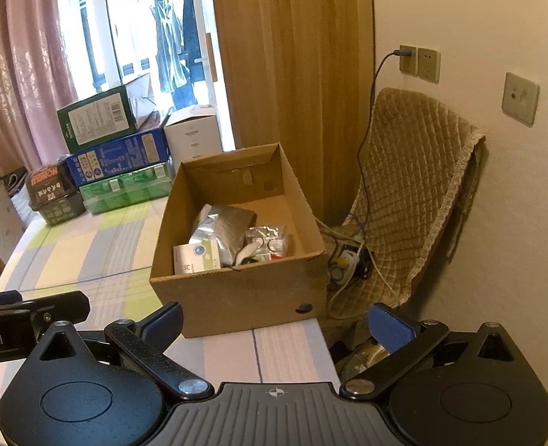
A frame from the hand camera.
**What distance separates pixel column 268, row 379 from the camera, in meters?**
Pixel column 268, row 379 lies at roughly 0.33 meters from the camera.

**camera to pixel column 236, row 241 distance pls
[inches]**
The distance between the lens and pixel column 236, row 241 is 19 inches.

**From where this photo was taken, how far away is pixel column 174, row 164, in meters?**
Seen from the camera, pixel column 174, row 164 lies at a depth of 0.69 meters.

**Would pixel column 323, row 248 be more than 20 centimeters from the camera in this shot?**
Yes

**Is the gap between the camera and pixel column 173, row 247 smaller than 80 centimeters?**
Yes

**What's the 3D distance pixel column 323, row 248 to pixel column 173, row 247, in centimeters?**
As the crow flies, pixel column 323, row 248 to pixel column 173, row 247 is 23 centimeters.

